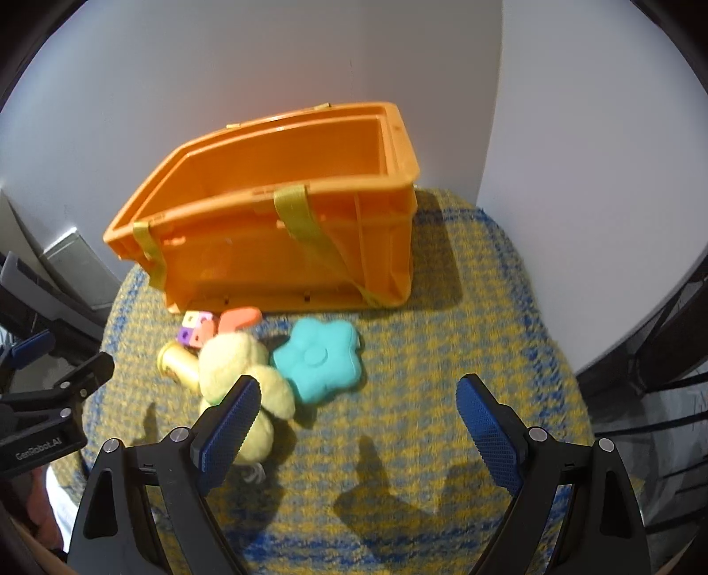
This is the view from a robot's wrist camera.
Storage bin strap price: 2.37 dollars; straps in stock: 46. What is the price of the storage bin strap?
The storage bin strap costs 2.37 dollars.
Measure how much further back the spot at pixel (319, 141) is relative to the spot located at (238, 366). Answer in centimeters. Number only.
9.3
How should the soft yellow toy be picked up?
Squeeze it gently around the body.
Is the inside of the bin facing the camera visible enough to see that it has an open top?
Yes, the bin has an open top.
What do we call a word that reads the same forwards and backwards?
It is called a palindrome.
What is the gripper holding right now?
The gripper is not holding anything; its jaws are open.
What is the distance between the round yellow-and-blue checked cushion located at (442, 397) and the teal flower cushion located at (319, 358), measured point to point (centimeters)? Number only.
10.9
